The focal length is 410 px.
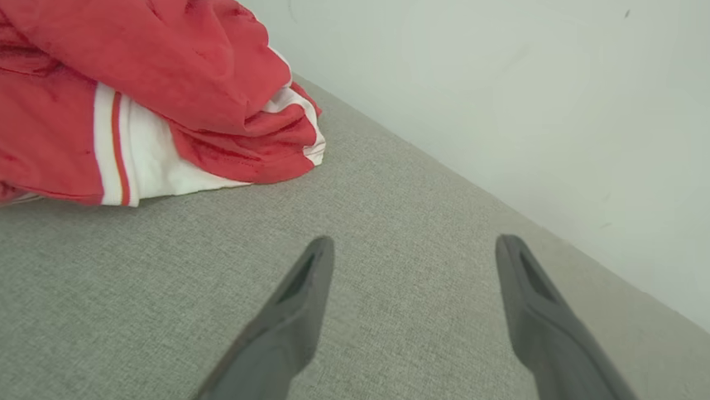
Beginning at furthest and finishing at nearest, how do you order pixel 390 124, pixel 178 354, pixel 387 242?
pixel 390 124, pixel 387 242, pixel 178 354

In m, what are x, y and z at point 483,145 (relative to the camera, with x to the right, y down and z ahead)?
(0.201, -0.085, 0.616)

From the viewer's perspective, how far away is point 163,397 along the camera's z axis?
18.0 centimetres

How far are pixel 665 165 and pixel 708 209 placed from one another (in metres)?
0.103

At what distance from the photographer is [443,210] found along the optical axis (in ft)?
1.234

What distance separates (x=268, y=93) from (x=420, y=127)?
0.380m

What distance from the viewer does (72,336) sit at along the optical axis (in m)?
0.188

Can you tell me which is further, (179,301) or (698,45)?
(698,45)

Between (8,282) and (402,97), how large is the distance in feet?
1.736

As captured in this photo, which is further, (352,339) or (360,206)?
(360,206)

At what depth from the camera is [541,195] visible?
2.016 ft

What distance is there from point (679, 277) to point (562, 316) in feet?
2.373

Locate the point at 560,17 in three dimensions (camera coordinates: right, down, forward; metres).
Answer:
(0.272, -0.243, 0.520)

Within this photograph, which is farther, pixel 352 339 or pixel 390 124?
pixel 390 124

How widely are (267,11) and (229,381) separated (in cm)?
66.7

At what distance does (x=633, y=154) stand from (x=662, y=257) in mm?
190

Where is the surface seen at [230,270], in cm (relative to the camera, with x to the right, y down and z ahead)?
(-7.0, 4.1, 23.8)

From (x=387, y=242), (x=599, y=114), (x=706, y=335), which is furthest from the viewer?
(x=599, y=114)

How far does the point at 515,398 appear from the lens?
0.233 metres

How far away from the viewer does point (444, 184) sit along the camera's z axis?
42.7 cm

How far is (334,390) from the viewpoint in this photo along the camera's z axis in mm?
204

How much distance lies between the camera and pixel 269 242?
0.865 ft

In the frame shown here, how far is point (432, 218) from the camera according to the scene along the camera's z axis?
35.6 cm
